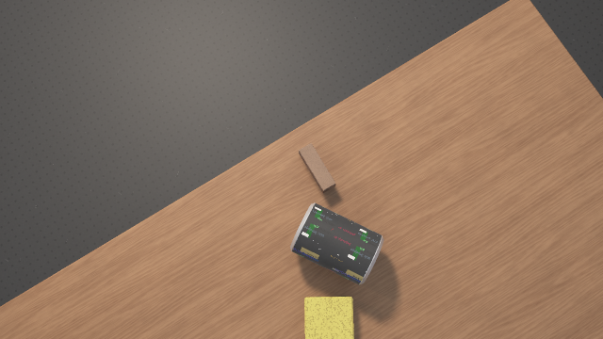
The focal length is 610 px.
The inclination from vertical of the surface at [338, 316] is 90 degrees.
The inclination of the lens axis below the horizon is 79 degrees.
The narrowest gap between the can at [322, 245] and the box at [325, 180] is 0.9 inches.
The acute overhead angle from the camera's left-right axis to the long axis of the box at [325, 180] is 59 degrees.
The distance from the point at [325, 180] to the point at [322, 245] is 4.1 inches.
